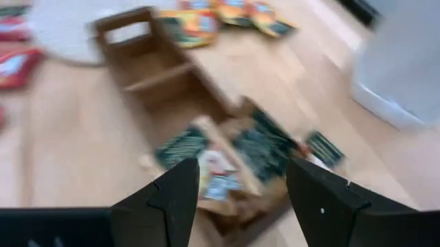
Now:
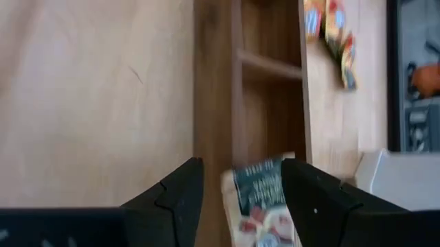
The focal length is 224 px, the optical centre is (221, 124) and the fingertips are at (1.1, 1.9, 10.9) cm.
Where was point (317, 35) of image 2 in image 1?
[218, 27]
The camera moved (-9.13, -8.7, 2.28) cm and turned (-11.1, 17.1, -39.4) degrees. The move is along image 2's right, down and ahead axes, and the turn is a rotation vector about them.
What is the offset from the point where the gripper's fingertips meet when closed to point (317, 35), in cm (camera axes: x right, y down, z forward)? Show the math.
In image 1: (218, 27)
Lens distortion: small
With the camera's turn undone = (218, 27) rotated by (11.1, -17.1, 39.4) degrees = (237, -27)
Shift in x = 237 - 317 = -80 px
Pixels from centre = 237 - 221 = 16 px
Depth = (focal length × move right - pixels from centre × move ahead) / shift = (224 × (-9.13) - 16 × 2.28) / (-80) = (-2045.12 - 36.48) / (-80) = -2081.6 / (-80) = 26.0 cm
Right of the camera ≈ 11.3 cm
Down from the camera ≈ -10.5 cm
Offset = (right, down, depth) - fingertips = (11.3, -10.5, 26.0) - (1.1, 1.9, 10.9) = (10.2, -12.4, 15.1) cm
If I closed now, would that point be between the fingertips? no
